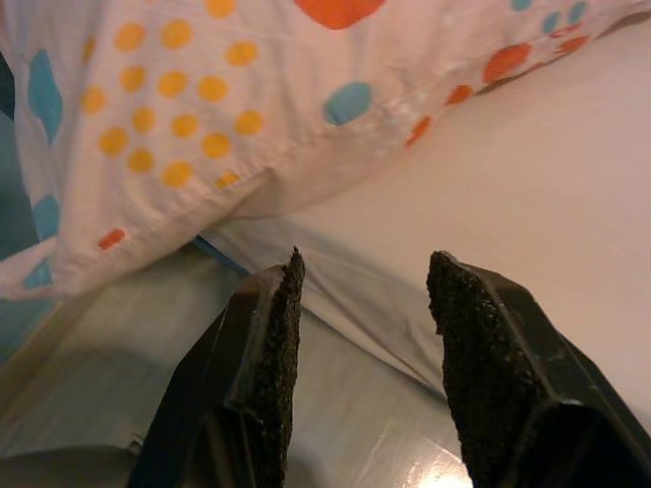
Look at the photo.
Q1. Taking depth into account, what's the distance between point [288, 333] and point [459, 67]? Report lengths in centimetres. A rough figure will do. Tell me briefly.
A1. Just about 23 cm.

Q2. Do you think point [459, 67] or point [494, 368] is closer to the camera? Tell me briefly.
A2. point [494, 368]

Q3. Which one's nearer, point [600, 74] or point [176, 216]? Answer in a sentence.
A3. Point [176, 216] is nearer the lens.

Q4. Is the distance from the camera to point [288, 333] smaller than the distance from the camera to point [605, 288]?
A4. Yep

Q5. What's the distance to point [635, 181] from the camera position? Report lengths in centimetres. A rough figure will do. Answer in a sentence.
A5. I'd estimate 28 cm.

